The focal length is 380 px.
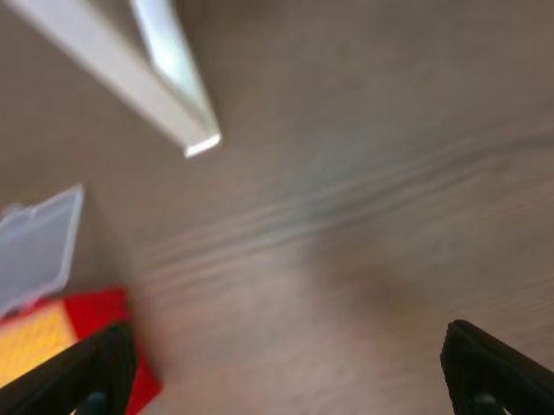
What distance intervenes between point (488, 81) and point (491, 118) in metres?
0.023

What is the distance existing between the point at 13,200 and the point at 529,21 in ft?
1.276

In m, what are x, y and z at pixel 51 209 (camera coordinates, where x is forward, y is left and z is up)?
(0.292, 0.172, -0.001)

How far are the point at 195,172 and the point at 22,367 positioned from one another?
6.25 inches

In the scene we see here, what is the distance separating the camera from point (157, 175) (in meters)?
0.279

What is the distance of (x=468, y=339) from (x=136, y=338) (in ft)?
0.810

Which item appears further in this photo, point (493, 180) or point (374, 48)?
point (374, 48)

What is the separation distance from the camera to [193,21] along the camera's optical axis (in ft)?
0.917

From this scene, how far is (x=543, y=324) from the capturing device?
0.713ft

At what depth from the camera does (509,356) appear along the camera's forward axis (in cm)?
7.3

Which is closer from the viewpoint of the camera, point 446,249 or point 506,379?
point 506,379

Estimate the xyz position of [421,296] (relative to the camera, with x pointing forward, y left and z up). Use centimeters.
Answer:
(23.3, -9.1, -5.6)

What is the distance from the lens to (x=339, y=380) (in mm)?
241

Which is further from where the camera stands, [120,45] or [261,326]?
[261,326]

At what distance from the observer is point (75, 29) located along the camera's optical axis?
6.18 inches

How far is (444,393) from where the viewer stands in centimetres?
22.7

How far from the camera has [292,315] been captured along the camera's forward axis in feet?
0.822
